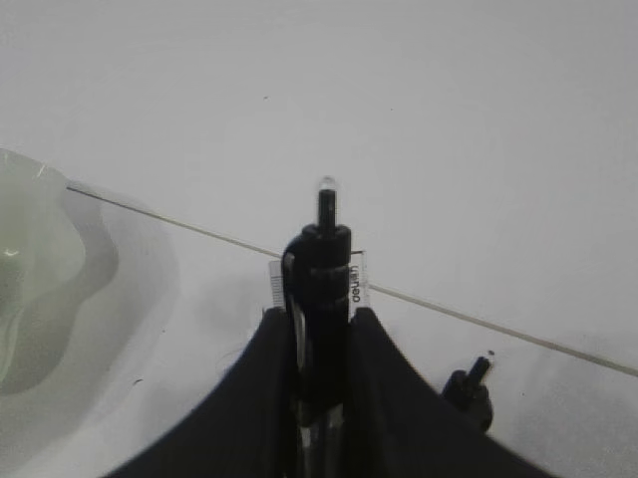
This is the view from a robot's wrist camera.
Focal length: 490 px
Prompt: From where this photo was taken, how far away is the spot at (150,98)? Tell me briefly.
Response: The spot at (150,98) lies at roughly 462mm from the camera.

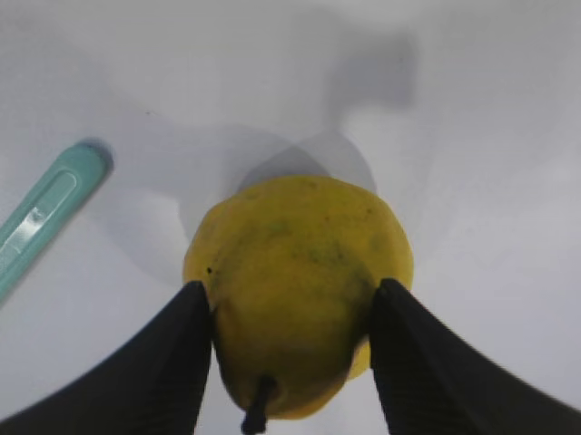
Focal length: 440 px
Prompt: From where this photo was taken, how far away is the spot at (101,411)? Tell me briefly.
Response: The spot at (101,411) lies at roughly 64mm from the camera.

